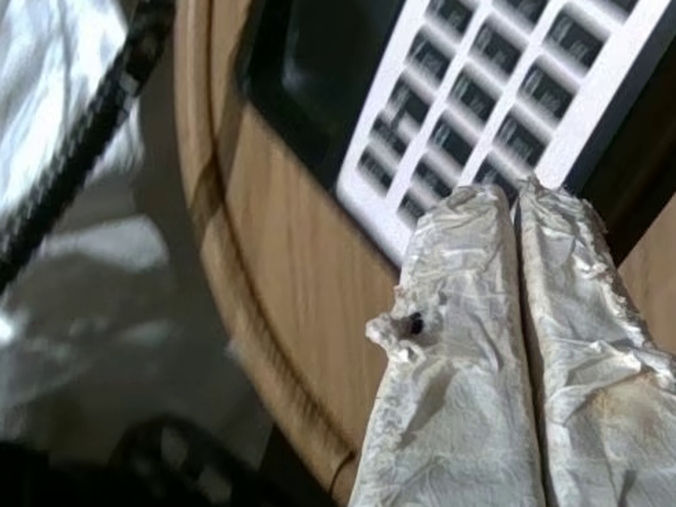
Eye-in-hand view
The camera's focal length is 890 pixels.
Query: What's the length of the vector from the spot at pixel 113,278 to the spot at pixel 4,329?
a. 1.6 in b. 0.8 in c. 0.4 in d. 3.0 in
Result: d
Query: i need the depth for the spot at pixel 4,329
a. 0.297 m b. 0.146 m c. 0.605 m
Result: c
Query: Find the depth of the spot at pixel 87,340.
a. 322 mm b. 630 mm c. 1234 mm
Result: b
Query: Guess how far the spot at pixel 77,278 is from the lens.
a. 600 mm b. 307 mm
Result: a
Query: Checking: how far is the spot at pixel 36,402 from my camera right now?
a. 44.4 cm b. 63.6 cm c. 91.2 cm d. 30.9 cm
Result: b
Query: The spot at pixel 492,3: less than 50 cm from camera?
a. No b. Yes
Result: b
